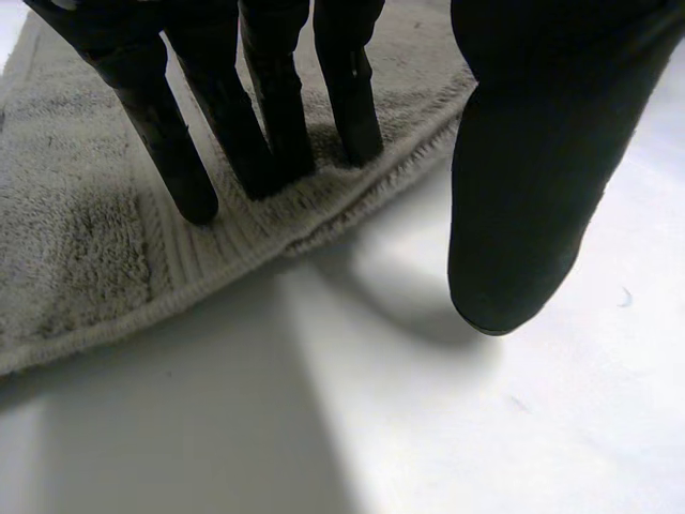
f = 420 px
From the viewpoint of this shot, is the spot at pixel x=576, y=451 under 7 cm away?

Nope

Tell me the distance from the viewpoint to the spot at pixel x=656, y=411.

~14.2 cm

Which is nearer to the camera, would you say: the spot at pixel x=373, y=487 or the spot at pixel x=634, y=250?

The spot at pixel x=373, y=487

Pick the nearer of the spot at pixel x=504, y=466 and the spot at pixel x=647, y=337.

The spot at pixel x=504, y=466

For this image, determine the depth of the spot at pixel x=634, y=432.

~13.9 cm

Could you tell me how far apart the spot at pixel x=504, y=466 and the spot at pixel x=656, y=411 really are?

~5.7 cm

Please estimate how far the spot at pixel x=373, y=487 lies from the spot at pixel x=576, y=451.

~6.8 cm

